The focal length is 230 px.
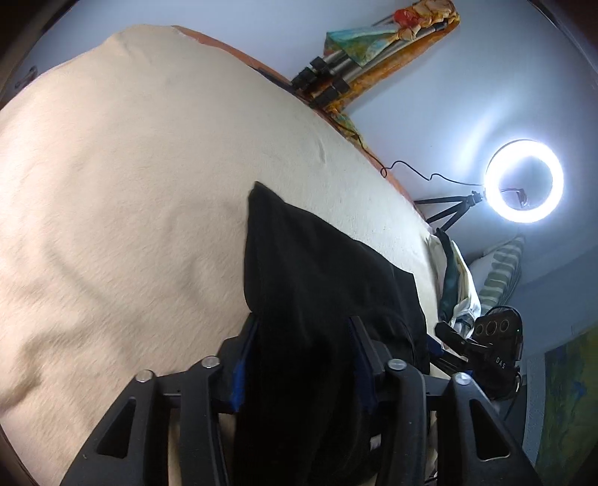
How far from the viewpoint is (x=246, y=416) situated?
0.089m

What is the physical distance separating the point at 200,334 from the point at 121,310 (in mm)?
39

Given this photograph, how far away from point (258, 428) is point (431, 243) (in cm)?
49.8

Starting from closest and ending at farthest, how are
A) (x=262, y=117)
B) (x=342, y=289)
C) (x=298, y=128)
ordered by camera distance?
(x=342, y=289) → (x=262, y=117) → (x=298, y=128)

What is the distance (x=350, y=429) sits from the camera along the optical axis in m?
0.112

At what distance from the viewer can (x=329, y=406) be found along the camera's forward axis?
11.4cm

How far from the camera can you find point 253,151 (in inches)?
6.59

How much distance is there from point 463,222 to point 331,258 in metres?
0.723

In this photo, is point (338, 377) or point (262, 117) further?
point (262, 117)

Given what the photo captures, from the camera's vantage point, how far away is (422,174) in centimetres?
48.0

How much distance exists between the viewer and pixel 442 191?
0.516 metres

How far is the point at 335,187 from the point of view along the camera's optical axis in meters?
0.237

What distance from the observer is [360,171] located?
31.7 centimetres

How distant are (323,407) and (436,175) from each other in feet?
1.861

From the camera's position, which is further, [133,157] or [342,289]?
[342,289]

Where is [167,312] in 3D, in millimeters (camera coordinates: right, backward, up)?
(-60, -88, -24)

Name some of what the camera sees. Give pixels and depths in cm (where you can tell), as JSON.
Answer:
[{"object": "cream blanket", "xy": [130, 168], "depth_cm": 9.3}, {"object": "lit ring light", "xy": [523, 181]}, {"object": "small black garment", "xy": [313, 269], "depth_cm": 15.5}]

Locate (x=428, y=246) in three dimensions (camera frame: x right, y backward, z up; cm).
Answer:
(28.7, -46.4, 2.7)
